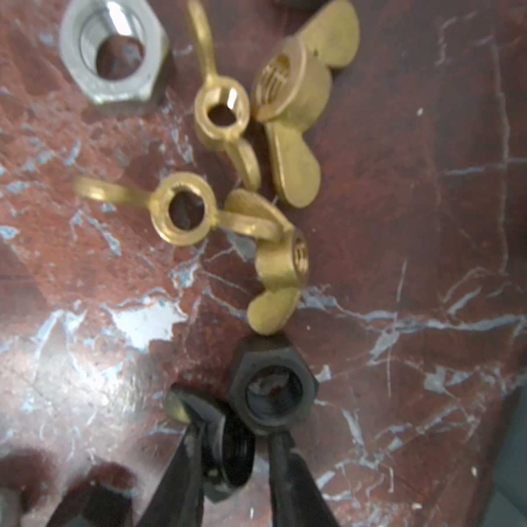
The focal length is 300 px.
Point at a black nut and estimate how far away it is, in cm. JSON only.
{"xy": [271, 392], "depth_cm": 9.4}
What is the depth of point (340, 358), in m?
0.097
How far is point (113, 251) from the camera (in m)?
0.088
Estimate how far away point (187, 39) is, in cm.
8.1
